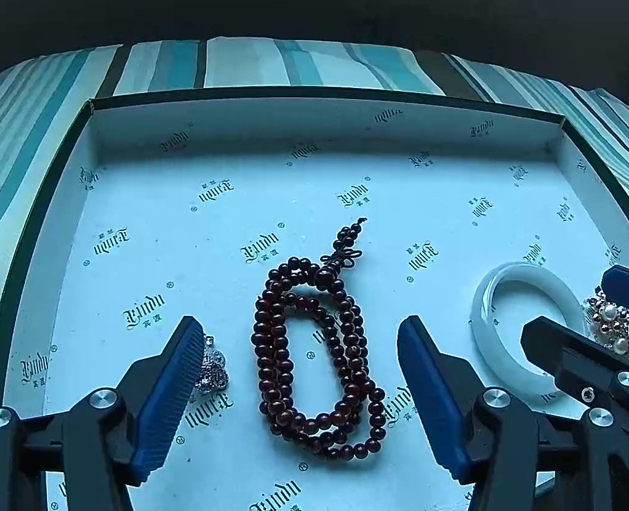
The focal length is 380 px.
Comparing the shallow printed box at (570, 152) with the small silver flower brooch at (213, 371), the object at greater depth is the shallow printed box.
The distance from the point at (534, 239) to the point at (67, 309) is 24.6 centimeters.
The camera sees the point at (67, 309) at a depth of 13.9 centimeters.
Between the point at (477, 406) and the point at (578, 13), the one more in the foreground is the point at (477, 406).
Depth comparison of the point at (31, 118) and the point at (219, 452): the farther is the point at (31, 118).
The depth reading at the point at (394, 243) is 18.3 centimeters.
